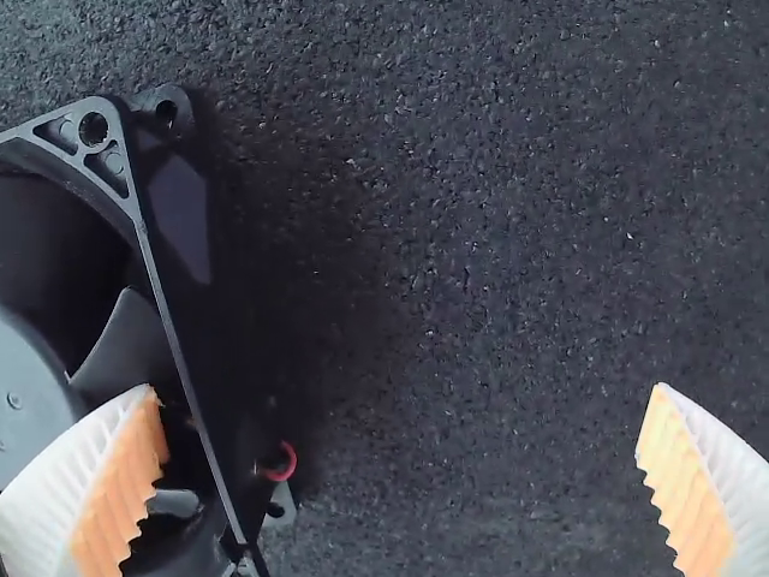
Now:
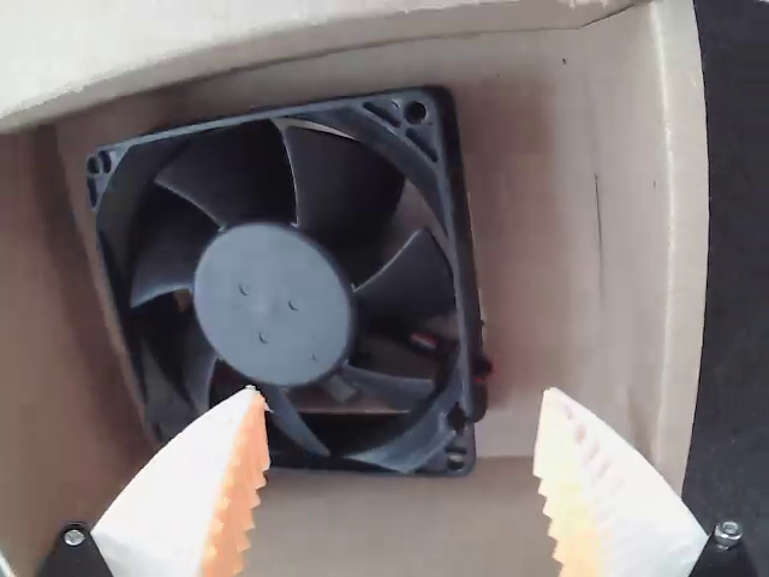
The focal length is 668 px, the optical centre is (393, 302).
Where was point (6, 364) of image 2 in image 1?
out of view
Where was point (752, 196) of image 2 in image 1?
out of view
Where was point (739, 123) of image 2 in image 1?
out of view
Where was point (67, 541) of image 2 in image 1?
on the gripper
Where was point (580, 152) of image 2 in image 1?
out of view
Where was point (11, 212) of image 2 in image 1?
out of view
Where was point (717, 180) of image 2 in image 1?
out of view
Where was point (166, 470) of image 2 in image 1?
out of view
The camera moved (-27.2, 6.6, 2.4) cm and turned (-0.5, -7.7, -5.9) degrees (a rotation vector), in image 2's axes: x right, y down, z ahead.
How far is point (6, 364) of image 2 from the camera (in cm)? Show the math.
Match in image 1: out of view, so can't triangulate
Depth ≈ 15.9 cm
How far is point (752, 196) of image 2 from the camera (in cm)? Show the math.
Match in image 1: out of view, so can't triangulate
Depth ≈ 15.4 cm
